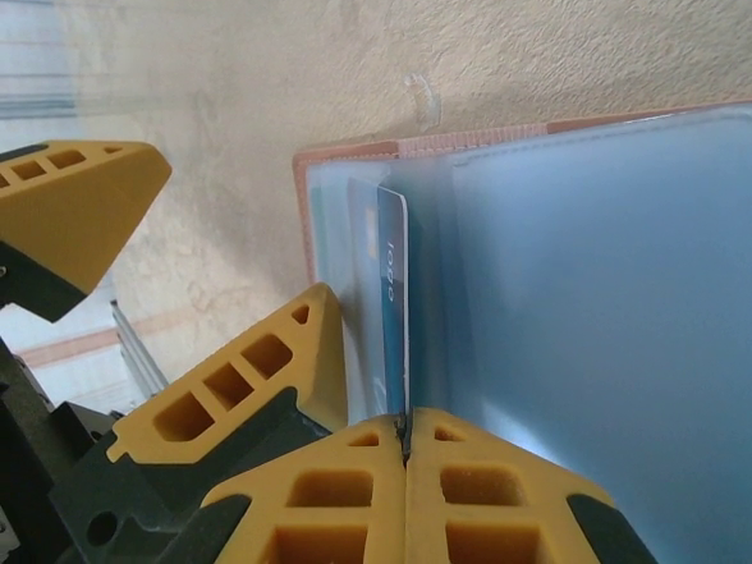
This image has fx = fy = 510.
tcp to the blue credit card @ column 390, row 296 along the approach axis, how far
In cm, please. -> 3.0
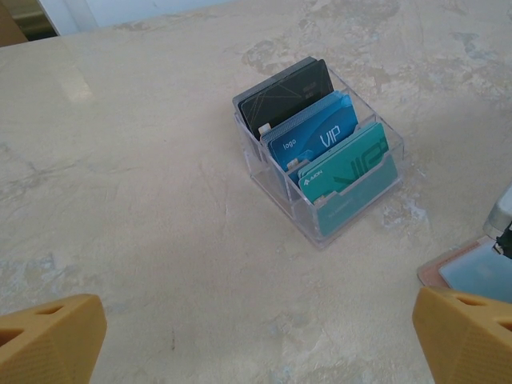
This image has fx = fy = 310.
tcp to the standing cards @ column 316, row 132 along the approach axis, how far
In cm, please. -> 18.1
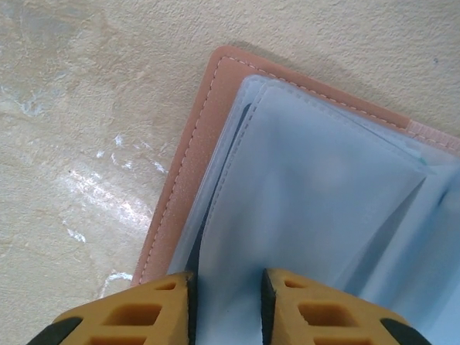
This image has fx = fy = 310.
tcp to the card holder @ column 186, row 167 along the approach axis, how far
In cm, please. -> 1.9
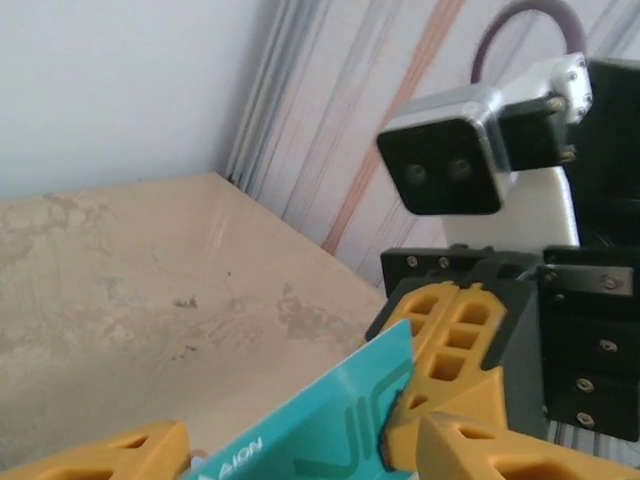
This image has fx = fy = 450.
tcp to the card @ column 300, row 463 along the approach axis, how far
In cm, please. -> 0.5
